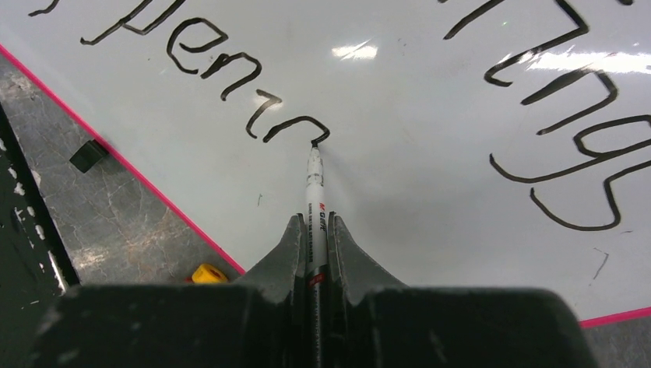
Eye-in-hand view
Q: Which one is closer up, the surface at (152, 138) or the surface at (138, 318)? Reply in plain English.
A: The surface at (152, 138) and the surface at (138, 318) differ in depth, and the closer of them is the surface at (138, 318).
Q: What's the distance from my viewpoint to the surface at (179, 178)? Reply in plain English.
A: In this image, the depth of the surface at (179, 178) is roughly 22.7 cm.
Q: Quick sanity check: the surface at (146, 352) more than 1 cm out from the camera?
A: yes
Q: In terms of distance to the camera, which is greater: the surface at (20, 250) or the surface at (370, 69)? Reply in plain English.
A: Comparing the surface at (370, 69) and the surface at (20, 250), the more distant object is the surface at (20, 250).
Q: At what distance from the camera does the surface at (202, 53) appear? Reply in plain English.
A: The camera is separated from the surface at (202, 53) by 17.8 cm.
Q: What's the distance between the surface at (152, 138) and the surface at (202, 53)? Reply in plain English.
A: The real-world distance between the surface at (152, 138) and the surface at (202, 53) is approximately 7.2 cm.
